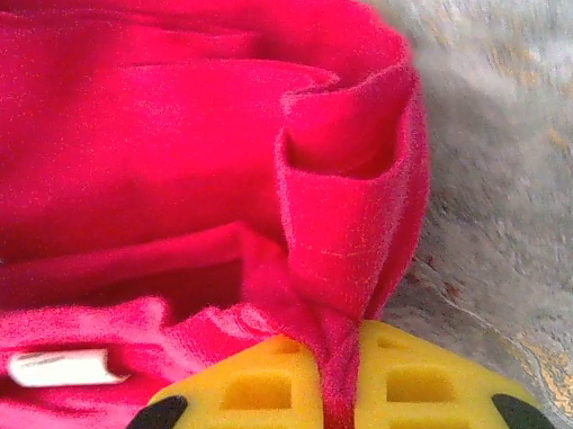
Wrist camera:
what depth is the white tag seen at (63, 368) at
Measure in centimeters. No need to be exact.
11 centimeters

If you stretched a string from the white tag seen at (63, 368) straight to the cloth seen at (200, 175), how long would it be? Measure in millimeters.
63 millimeters

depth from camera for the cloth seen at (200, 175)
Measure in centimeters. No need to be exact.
14 centimeters

